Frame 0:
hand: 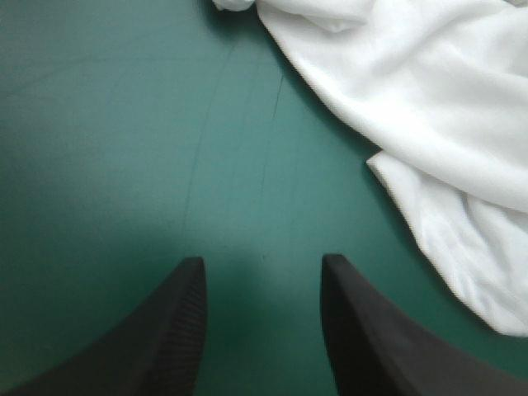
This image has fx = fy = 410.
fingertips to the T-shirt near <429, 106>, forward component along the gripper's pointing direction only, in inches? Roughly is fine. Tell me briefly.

4 inches from the fingertips.

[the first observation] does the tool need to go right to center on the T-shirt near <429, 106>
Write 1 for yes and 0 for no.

1

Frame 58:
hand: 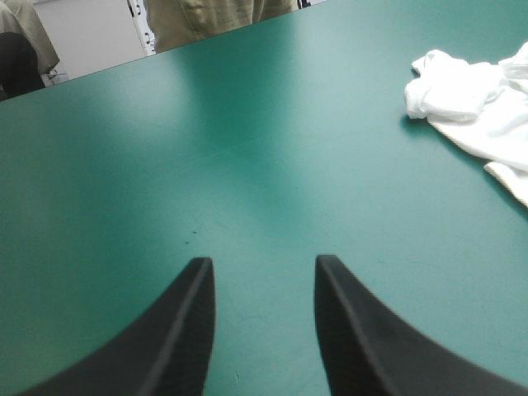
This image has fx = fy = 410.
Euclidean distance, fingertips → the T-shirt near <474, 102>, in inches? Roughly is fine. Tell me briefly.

17 inches away.

